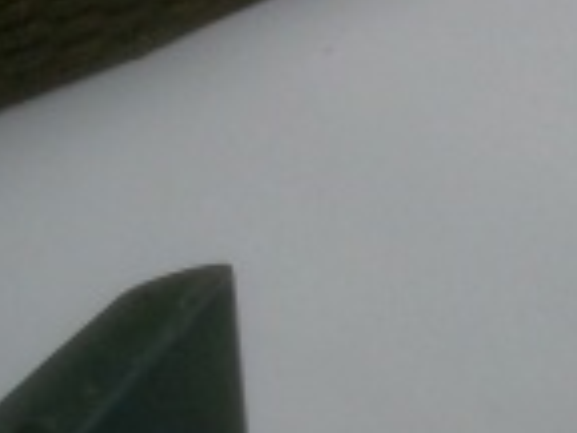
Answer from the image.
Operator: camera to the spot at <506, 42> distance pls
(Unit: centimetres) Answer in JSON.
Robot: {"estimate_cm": 40.4}
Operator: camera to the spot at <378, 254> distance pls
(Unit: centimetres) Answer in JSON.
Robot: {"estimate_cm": 29.8}
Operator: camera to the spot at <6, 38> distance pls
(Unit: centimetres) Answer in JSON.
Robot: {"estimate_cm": 40.5}
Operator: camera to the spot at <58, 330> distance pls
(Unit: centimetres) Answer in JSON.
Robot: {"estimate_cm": 29.6}
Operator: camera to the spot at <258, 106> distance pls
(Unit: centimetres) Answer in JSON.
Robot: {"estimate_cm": 38.9}
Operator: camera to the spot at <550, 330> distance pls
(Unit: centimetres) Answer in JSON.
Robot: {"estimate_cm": 25.5}
